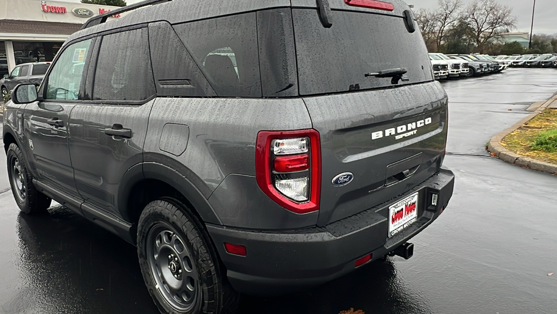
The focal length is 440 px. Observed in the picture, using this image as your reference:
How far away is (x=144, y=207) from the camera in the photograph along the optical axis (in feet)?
9.79

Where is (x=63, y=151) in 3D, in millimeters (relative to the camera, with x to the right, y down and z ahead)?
(-1868, -49, 3676)

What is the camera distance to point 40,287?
11.0 ft

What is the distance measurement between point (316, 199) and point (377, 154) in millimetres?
555

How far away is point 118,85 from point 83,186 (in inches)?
37.7

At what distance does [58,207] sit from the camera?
17.3ft

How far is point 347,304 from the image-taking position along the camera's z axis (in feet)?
10.3

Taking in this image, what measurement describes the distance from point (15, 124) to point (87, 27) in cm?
161

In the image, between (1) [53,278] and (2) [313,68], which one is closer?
(2) [313,68]

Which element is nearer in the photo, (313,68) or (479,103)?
(313,68)

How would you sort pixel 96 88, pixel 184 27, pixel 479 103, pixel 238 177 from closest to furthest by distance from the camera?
pixel 238 177 → pixel 184 27 → pixel 96 88 → pixel 479 103

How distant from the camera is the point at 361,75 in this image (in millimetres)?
2617

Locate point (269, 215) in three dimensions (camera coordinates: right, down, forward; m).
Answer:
(-0.05, 0.30, 2.23)

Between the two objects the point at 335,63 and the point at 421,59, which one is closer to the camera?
the point at 335,63

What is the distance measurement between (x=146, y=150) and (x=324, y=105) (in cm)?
116

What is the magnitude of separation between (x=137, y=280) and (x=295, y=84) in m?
2.19

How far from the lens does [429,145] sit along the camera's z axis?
10.4 ft

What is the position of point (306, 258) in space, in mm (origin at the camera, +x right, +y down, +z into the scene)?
(139, 524, 2275)

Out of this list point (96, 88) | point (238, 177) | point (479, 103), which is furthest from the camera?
point (479, 103)

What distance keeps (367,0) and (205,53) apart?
109 centimetres

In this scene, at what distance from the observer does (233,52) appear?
240cm

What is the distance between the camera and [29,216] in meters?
4.90

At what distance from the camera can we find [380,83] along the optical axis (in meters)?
2.76
